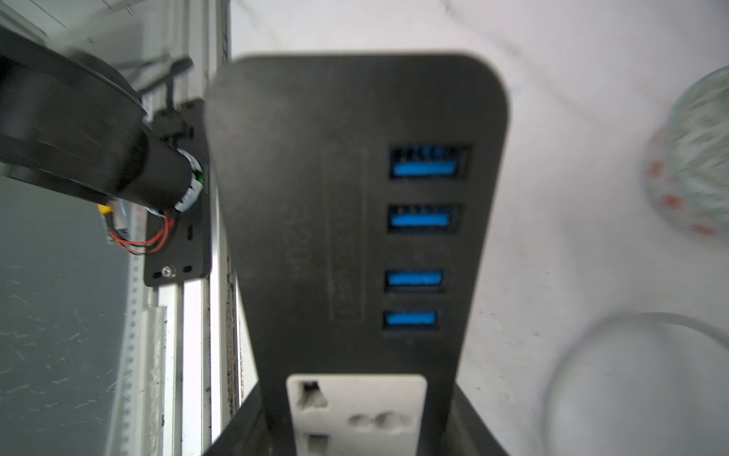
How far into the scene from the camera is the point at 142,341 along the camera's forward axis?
246 mm

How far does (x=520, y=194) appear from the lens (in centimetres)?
22.2

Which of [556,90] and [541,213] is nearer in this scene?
[541,213]

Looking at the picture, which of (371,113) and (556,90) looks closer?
(371,113)

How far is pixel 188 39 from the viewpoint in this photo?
1.087ft

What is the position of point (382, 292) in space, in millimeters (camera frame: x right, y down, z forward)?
(6, 13, 54)

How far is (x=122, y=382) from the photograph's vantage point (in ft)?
0.786

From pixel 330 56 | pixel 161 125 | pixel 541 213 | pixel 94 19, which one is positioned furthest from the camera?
pixel 94 19

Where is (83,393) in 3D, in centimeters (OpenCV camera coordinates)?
(-26.0, 14.8, 24.4)

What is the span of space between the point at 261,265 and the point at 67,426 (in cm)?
35.5

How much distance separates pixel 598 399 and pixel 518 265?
0.322 ft

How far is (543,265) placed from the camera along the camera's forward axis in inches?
8.14

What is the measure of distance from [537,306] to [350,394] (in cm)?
20.1

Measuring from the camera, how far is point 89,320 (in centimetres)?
26.1

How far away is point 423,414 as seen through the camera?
0.212 feet

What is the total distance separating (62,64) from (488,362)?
33.7cm

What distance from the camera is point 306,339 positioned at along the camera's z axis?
0.058m
